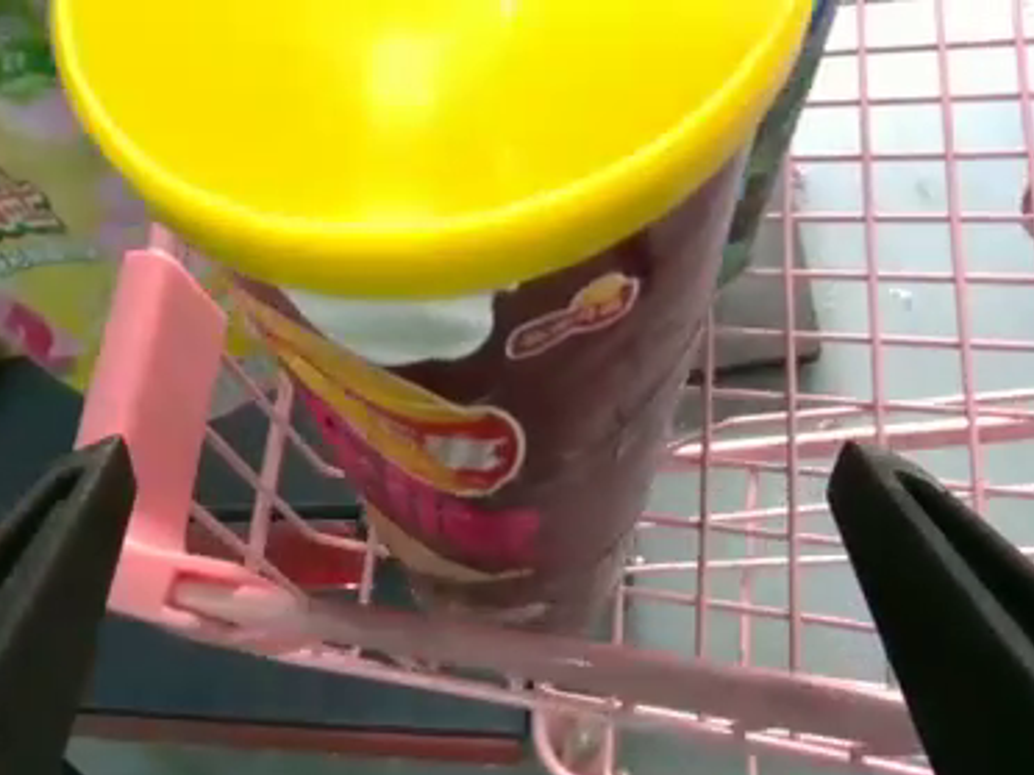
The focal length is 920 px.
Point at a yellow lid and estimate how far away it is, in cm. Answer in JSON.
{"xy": [390, 148], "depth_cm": 7.2}
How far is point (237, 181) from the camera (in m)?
0.074
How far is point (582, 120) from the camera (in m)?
0.070
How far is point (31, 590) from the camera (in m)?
0.091
